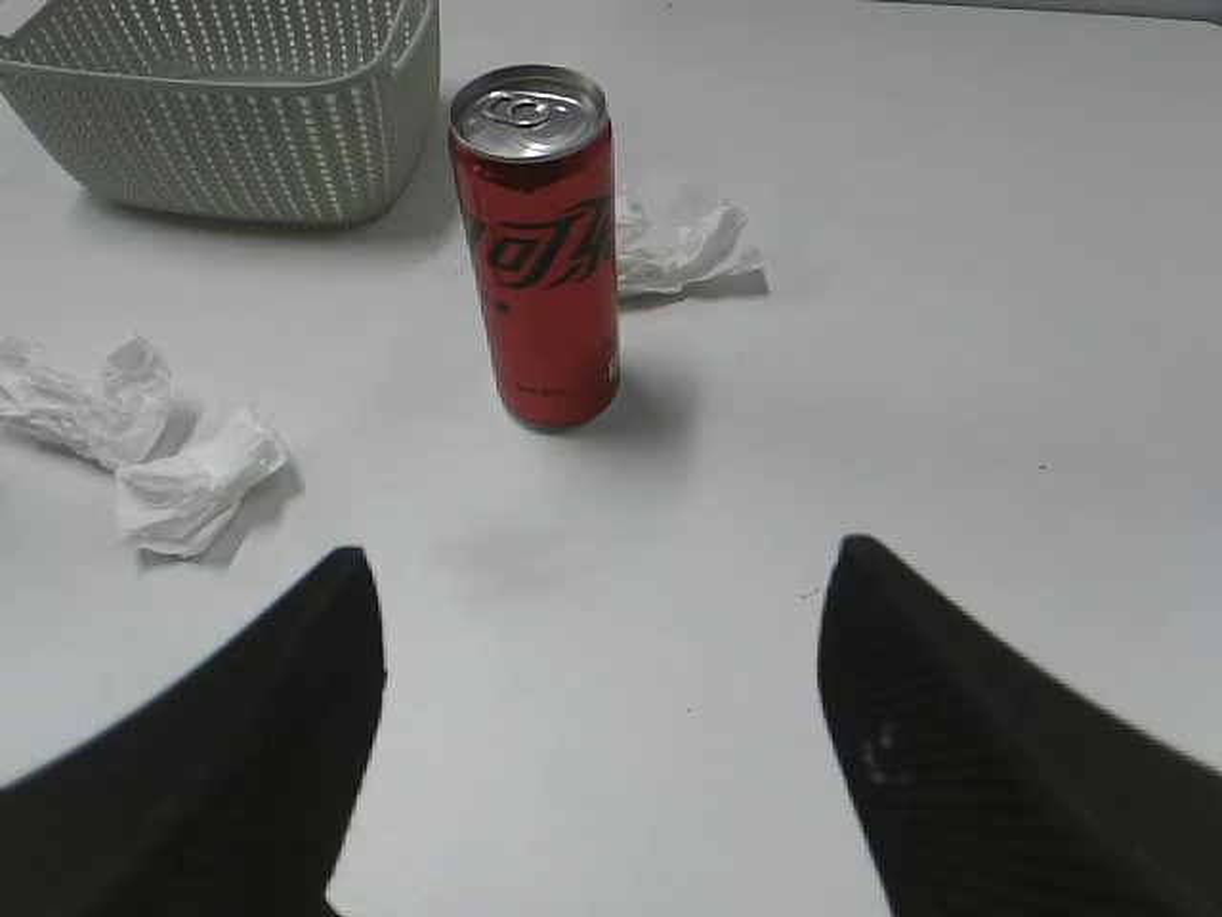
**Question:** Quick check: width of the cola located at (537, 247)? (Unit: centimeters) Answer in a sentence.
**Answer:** The width across the cola located at (537, 247) works out to 5.3 centimeters.

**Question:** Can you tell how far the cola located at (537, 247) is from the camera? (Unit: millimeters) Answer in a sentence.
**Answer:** Relative to the camera, the cola located at (537, 247) sits at a depth of 322 millimeters.

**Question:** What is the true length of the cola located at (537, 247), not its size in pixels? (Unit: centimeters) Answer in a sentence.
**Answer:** At full length, the cola located at (537, 247) measures close to 14.7 centimeters.

